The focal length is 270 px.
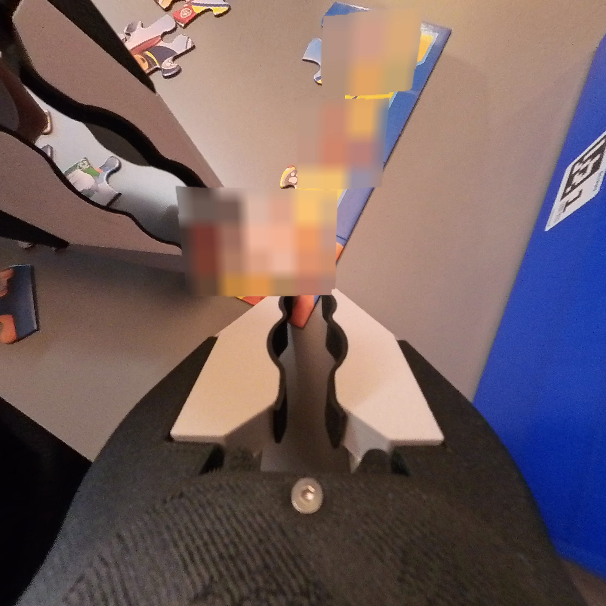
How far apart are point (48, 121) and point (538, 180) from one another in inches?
13.39

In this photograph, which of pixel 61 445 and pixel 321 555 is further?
pixel 61 445

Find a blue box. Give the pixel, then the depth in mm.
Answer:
(560, 301), 95 mm

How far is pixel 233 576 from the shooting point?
0.040 meters

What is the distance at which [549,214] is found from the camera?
0.137 m

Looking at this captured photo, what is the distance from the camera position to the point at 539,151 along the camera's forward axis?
0.162 m

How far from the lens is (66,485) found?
177mm

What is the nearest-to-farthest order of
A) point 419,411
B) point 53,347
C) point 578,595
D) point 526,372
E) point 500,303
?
point 578,595 → point 419,411 → point 526,372 → point 500,303 → point 53,347

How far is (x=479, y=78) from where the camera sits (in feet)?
0.588

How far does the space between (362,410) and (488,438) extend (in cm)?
3.0

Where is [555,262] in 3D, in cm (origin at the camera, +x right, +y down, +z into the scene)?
(10.7, -1.6, 11.1)

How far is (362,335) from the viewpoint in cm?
9.5

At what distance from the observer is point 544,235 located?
0.133m

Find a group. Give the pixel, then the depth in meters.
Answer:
(162, 41), 0.218 meters

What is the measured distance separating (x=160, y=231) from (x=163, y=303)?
0.049 m

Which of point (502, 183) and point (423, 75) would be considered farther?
point (423, 75)

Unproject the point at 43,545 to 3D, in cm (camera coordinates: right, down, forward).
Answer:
(-17.3, 16.4, 17.9)

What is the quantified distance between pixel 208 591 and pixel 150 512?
0.055ft

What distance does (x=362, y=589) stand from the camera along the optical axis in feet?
0.125
